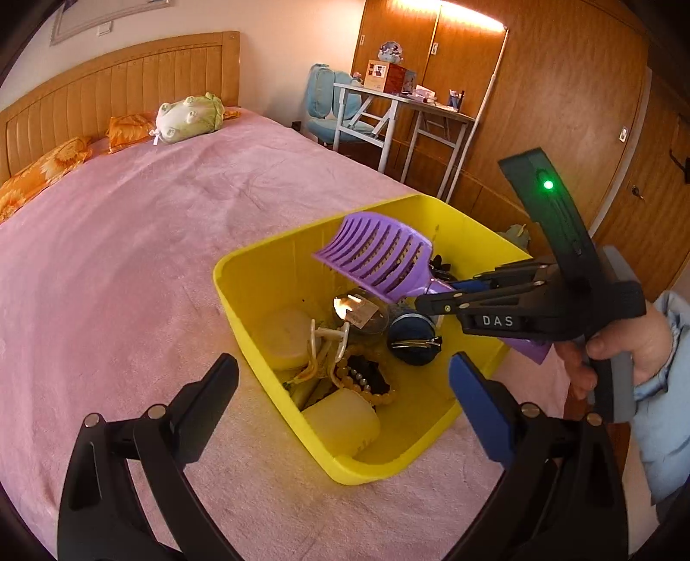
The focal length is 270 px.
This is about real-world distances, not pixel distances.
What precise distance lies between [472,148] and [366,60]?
1.199 metres

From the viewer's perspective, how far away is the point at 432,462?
206 millimetres

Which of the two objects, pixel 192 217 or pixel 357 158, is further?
pixel 357 158

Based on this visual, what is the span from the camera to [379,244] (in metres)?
0.245

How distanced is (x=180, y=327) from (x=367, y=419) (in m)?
0.242

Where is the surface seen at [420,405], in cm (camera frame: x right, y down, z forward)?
(8.4, 13.3, 25.7)

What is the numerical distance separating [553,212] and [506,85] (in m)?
1.728

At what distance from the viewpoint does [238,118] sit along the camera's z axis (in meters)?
1.080

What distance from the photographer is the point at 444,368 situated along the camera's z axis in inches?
11.56

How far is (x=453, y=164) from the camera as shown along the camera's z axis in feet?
5.047

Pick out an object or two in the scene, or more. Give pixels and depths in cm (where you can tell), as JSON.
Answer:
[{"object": "purple vented hairbrush", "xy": [375, 259], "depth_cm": 23.8}, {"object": "white desk", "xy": [388, 127], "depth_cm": 99.9}, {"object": "blue hair tie", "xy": [410, 332]}, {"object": "wooden headboard", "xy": [108, 95]}, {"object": "yellow bin", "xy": [233, 276], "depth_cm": 24.0}, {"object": "bead bracelet", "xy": [367, 389]}]

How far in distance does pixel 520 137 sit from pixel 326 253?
1.630 metres

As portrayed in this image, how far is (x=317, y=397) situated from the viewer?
9.43 inches

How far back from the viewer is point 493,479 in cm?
18.4

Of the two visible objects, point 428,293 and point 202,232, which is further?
point 202,232

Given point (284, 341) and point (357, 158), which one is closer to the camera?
point (284, 341)

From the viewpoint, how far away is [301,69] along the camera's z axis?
1.521m

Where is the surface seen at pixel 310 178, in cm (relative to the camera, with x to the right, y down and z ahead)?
(-8.2, -27.0, 63.8)
